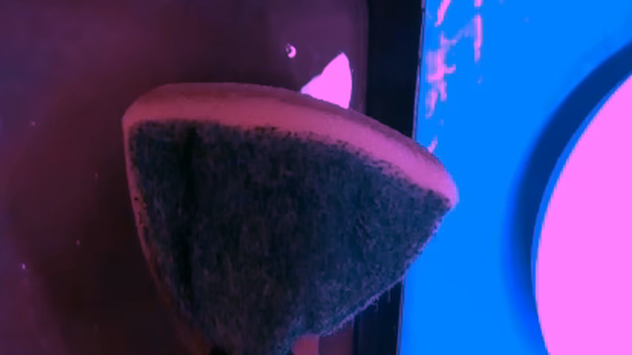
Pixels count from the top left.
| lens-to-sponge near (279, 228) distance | 8.7cm. |
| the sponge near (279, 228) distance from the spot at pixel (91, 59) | 13.8cm. |
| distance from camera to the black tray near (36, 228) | 19.3cm. |
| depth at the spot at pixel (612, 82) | 20.7cm. |
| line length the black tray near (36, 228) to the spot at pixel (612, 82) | 23.7cm. |
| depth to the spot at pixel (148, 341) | 20.5cm. |
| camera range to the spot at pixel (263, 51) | 19.1cm. |
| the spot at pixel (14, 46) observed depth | 18.1cm. |
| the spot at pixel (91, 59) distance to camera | 18.5cm. |
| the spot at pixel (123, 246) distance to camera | 19.8cm. |
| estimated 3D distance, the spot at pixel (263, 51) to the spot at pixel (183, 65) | 3.1cm. |
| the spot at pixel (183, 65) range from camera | 18.9cm. |
